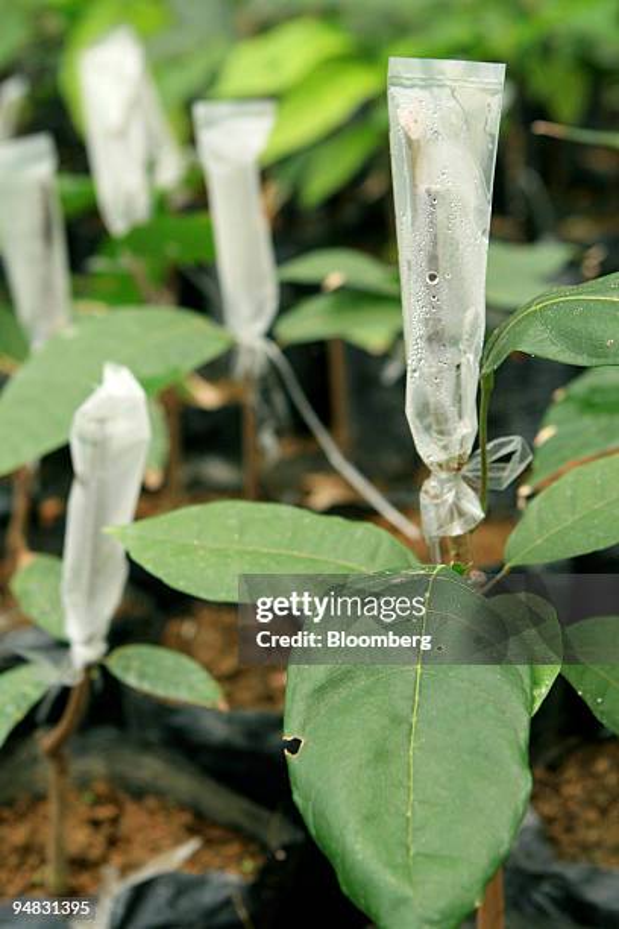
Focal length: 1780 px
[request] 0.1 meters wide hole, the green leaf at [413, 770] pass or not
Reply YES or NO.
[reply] YES
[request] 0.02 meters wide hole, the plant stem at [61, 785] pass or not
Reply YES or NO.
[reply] YES
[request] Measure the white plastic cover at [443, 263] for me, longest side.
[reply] 0.162 meters
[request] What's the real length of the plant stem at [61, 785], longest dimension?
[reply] 0.103 meters
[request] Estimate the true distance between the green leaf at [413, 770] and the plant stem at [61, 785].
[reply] 0.305 meters
